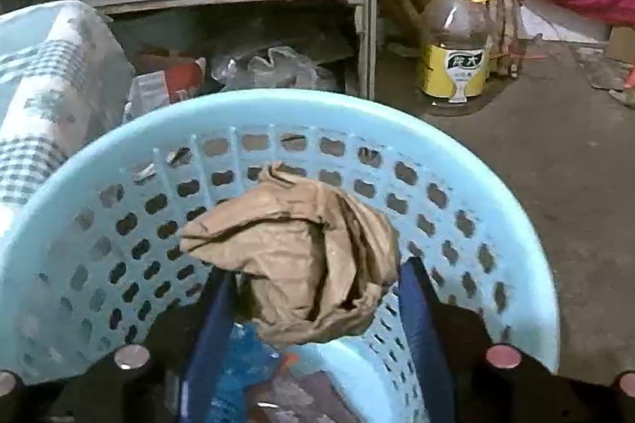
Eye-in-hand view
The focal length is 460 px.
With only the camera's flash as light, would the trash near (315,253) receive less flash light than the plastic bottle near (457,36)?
No.
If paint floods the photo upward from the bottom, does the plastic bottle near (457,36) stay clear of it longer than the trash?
Yes.
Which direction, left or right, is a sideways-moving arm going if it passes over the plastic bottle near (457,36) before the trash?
Left.
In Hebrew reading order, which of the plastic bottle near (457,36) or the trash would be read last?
The trash.
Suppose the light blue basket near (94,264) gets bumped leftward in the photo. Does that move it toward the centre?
No.
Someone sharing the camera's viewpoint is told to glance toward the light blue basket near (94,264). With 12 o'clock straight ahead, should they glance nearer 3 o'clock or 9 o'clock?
9 o'clock.
